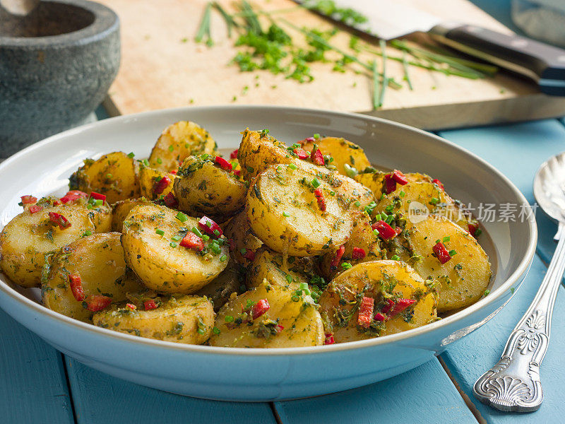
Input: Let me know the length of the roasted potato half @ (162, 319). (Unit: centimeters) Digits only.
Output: 5
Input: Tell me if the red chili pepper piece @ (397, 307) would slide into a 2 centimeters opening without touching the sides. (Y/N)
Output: Y
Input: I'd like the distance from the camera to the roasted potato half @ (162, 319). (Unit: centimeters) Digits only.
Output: 40
